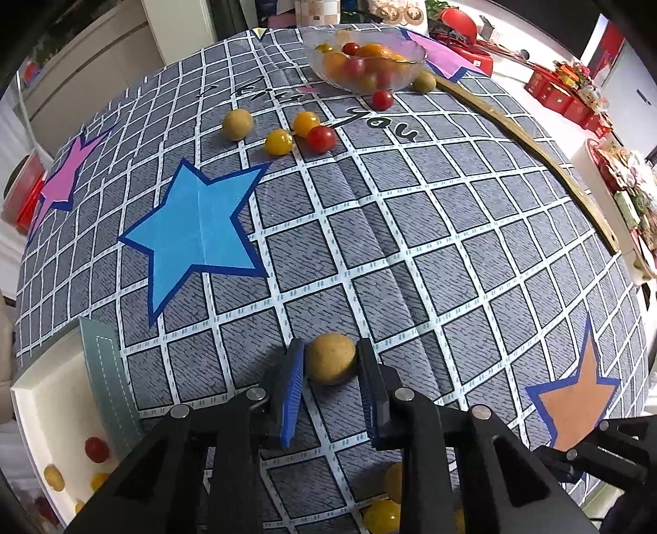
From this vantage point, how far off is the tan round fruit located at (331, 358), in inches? Close to 4 in.
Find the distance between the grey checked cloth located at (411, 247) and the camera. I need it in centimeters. Close to 15 cm.
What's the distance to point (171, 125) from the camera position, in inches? I'd estimate 8 in.
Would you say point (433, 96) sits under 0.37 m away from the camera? Yes.
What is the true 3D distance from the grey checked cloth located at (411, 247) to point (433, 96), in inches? Just about 8 in.
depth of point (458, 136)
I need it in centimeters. It's 18 cm away.
